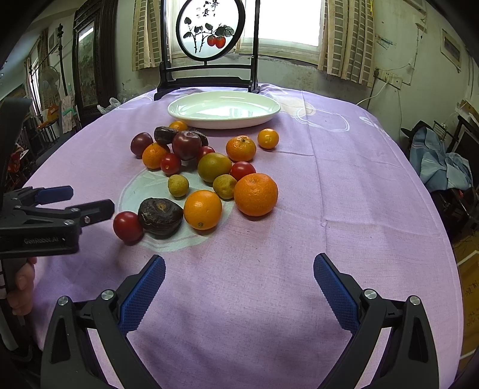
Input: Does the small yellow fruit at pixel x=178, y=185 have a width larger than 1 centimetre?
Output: yes
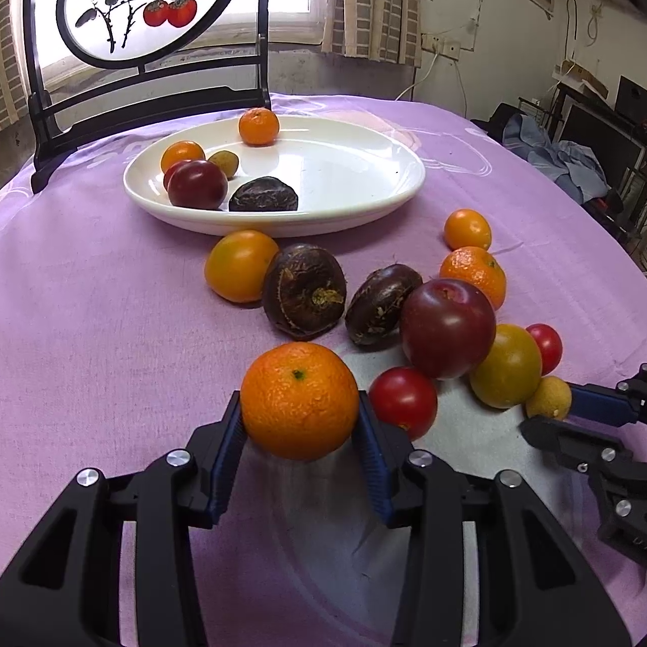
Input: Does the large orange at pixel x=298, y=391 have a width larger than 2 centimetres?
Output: yes
